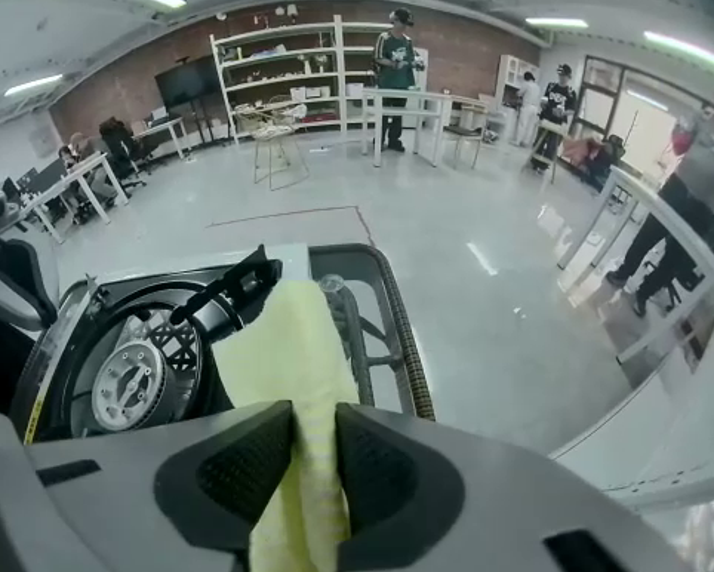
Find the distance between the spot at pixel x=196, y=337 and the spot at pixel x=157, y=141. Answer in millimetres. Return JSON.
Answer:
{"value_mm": 5289}
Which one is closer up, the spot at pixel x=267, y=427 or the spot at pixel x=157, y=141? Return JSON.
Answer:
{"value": "spot at pixel x=267, y=427"}
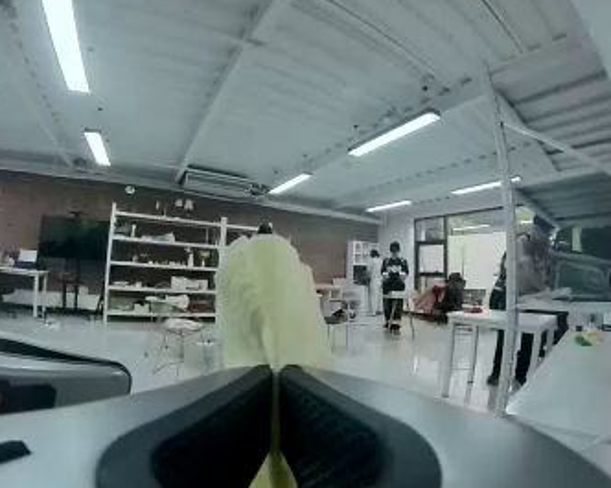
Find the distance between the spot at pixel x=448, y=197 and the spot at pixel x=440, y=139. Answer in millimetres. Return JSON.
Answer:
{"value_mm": 1913}
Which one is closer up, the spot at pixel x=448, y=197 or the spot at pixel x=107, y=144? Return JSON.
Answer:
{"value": "spot at pixel x=107, y=144"}
